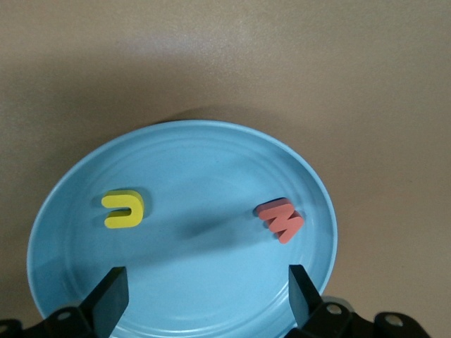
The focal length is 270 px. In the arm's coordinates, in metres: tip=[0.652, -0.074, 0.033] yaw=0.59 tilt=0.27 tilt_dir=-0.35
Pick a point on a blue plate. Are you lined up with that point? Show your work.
Blue plate: at (207, 267)
Spot straight below the gripper: (203, 237)
Error right in the image ≈ 0.002 m
Error up in the image ≈ -0.026 m
Image right, in the arm's axes = (cos(yaw), sin(yaw)) = (cos(0.59), sin(0.59)) = (0.831, 0.556)
Image up, in the arm's axes = (-sin(yaw), cos(yaw)) = (-0.556, 0.831)
Move = error right · image right + error up · image up = 0.002 · (0.831, 0.556) + (-0.026) · (-0.556, 0.831) = (0.016, -0.020) m
Target = tip + move = (0.652, -0.074) + (0.016, -0.020) = (0.668, -0.094) m
Distance to move = √(0.016² + (-0.020)²) = 0.026 m
Lined up (within 0.02 m)? 0.026 ≥ 0.02, so no
